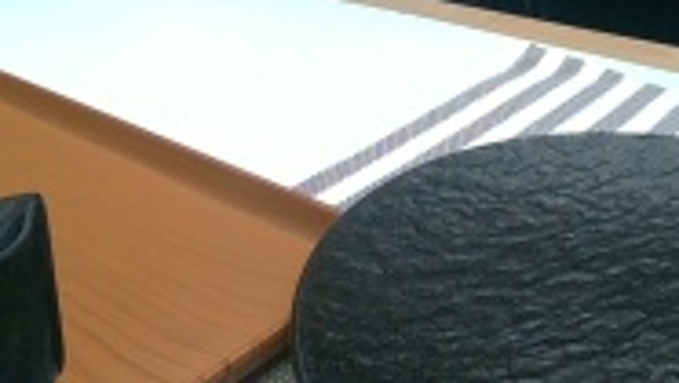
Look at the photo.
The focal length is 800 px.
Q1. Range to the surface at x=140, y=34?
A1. 512 mm.

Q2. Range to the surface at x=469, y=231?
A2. 259 mm.

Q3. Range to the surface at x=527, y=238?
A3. 258 mm.

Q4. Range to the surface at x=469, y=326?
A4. 222 mm.

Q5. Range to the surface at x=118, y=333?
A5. 240 mm.

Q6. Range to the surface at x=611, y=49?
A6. 474 mm.

